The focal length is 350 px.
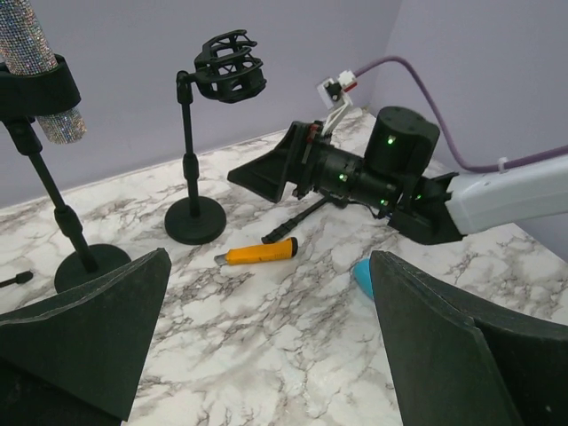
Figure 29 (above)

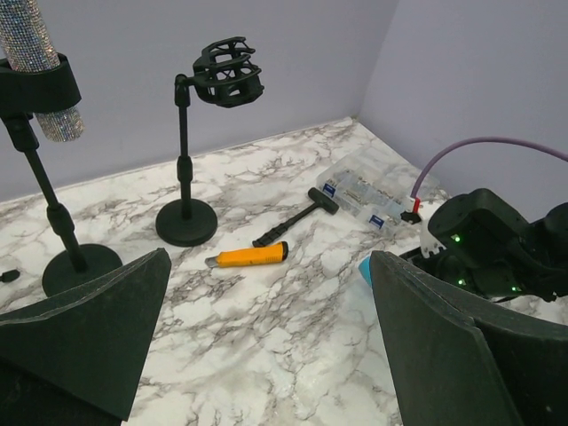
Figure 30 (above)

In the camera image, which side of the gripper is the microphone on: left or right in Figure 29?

left

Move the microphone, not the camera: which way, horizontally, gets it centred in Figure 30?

right

